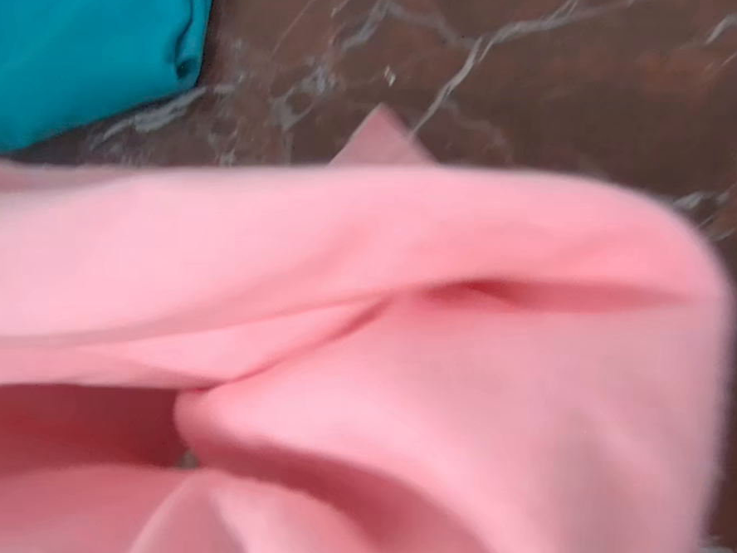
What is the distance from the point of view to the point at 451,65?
0.32 m

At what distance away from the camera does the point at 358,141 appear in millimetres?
325

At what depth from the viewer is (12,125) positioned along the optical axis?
1.462 ft

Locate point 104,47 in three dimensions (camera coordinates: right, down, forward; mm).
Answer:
(-172, -139, 418)

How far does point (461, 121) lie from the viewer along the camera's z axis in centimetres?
30.0

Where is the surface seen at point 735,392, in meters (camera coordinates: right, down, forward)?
(0.138, 0.041, 0.193)

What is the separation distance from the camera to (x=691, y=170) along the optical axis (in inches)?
9.26

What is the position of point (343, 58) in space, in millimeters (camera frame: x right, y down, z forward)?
(-13, -119, 358)

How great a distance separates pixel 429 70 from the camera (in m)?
0.32

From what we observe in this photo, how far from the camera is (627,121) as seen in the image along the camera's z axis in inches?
10.16

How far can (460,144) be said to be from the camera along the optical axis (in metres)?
0.29

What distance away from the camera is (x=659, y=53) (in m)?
0.27

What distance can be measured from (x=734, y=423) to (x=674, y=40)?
0.17 meters
